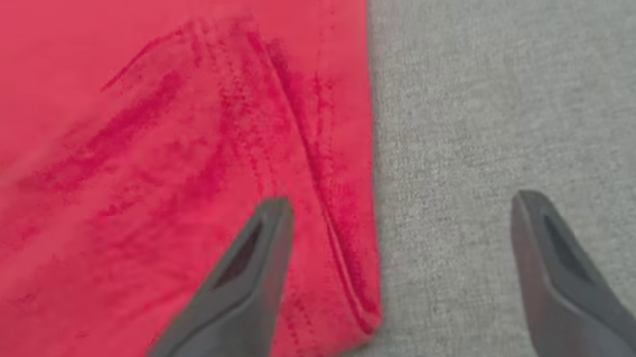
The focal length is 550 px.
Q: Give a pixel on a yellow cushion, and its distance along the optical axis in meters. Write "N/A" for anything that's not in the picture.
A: N/A
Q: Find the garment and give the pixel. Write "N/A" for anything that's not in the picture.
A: column 72, row 162
